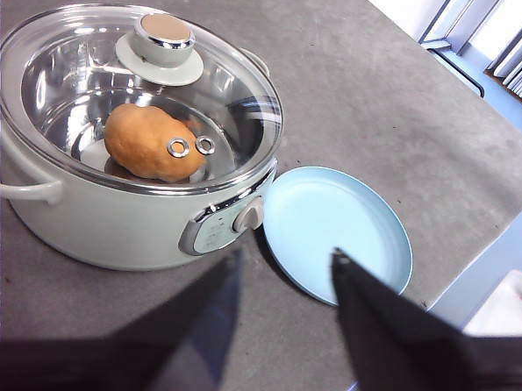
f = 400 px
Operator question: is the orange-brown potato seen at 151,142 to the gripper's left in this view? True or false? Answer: true
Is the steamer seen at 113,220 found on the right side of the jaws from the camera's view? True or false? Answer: false
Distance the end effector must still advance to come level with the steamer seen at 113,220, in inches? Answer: About 6.3 inches.
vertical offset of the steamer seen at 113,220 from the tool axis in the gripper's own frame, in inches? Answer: Go 2.5 inches down.
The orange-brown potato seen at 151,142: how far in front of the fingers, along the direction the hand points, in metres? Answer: The orange-brown potato seen at 151,142 is 0.225 metres ahead.
